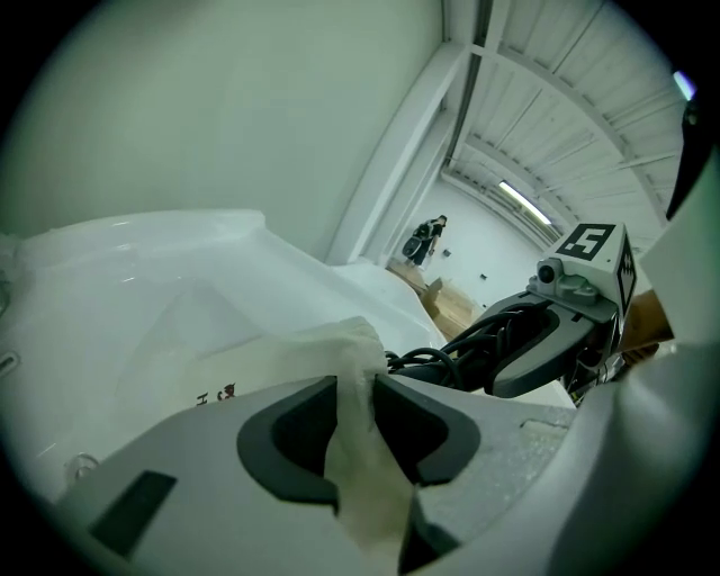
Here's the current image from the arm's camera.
Query: How much farther than point (255, 196) is point (315, 231) from the camera?
(A) 19 inches (B) 9 inches (C) 40 inches (D) 4 inches
Result: (A) 19 inches
Query: Which lies at the greater depth: point (486, 352) or point (470, 262)?
(A) point (486, 352) (B) point (470, 262)
Result: (B) point (470, 262)
Query: Give me the depth of point (369, 165).
(A) 39 inches (B) 86 inches
Result: (A) 39 inches
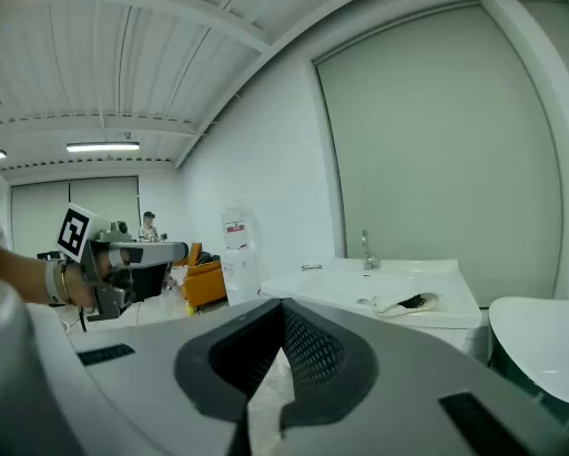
Query: How much farther than point (404, 195) is point (311, 168) from the camera?
(A) 1 inch (B) 6 inches (C) 3 inches (D) 11 inches
Result: (D) 11 inches
Query: Which lies at the greater depth: point (159, 185) or point (215, 158)?
(A) point (159, 185) (B) point (215, 158)
Result: (A) point (159, 185)
Query: Give me the depth of point (165, 108).
(A) 140 inches (B) 70 inches (C) 49 inches (D) 99 inches
Result: (B) 70 inches
